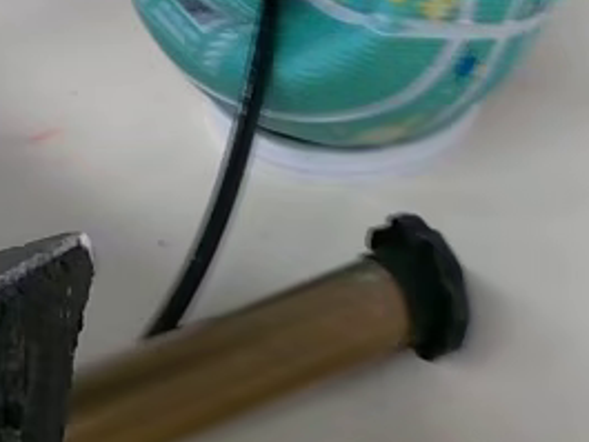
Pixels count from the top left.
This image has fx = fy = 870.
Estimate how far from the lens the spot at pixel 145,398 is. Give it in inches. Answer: 9.1 in
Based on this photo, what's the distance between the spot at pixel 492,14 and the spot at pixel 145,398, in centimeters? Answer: 16.2 cm
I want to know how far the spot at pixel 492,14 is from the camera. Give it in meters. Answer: 0.281 m
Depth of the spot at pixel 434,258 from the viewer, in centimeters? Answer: 25.8 cm
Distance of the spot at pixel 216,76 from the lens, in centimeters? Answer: 30.2 cm
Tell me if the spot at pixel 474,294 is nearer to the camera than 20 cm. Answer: no
